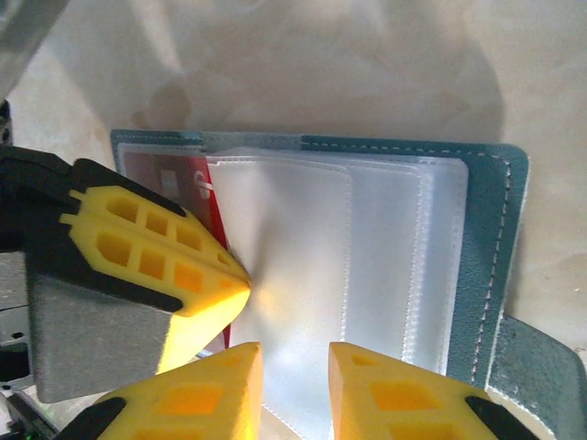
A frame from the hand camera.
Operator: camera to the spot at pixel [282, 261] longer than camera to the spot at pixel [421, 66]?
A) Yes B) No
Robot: A)
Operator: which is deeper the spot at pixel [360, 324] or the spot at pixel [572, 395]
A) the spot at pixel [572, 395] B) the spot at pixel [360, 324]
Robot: B)
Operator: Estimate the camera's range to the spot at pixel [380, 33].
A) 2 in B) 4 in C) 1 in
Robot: B)
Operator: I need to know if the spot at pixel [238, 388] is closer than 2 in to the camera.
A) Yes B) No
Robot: B)
